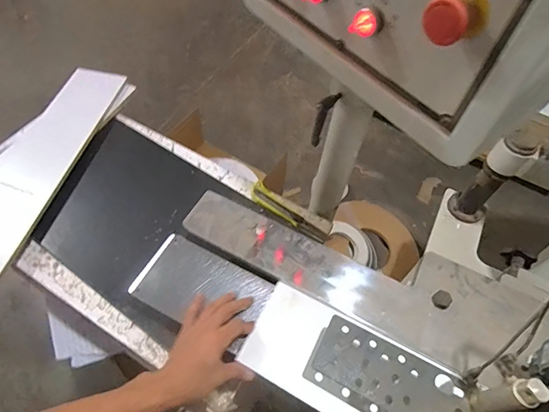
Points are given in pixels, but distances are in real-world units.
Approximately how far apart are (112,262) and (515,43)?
686mm

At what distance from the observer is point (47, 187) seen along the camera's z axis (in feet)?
2.543

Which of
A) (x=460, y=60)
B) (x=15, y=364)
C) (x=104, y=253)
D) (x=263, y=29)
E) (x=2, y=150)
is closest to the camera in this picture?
(x=460, y=60)

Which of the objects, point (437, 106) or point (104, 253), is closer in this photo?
point (437, 106)

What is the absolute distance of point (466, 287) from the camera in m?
0.622

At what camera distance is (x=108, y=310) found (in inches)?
26.72

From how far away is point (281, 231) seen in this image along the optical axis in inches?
26.08

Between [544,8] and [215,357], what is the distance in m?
0.497

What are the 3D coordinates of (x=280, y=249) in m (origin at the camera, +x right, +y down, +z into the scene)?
(0.009, 0.073, 0.643)

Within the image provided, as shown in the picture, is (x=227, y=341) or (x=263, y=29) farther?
(x=263, y=29)

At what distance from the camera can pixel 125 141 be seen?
881 millimetres

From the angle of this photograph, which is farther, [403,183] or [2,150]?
[403,183]

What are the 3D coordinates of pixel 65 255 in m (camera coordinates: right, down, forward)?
(-0.404, 0.095, 0.728)

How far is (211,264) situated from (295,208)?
0.809ft

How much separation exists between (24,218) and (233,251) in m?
0.431

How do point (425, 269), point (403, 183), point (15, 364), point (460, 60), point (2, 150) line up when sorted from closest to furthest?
point (460, 60)
point (425, 269)
point (2, 150)
point (15, 364)
point (403, 183)

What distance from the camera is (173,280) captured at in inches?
24.81

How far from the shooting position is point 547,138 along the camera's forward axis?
86.5cm

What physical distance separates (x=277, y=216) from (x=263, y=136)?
4.265 feet

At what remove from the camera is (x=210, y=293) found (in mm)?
621

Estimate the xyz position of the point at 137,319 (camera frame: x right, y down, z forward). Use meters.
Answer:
(-0.243, 0.200, 0.671)

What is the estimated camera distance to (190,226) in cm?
66.4

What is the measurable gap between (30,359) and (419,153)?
1.888 meters
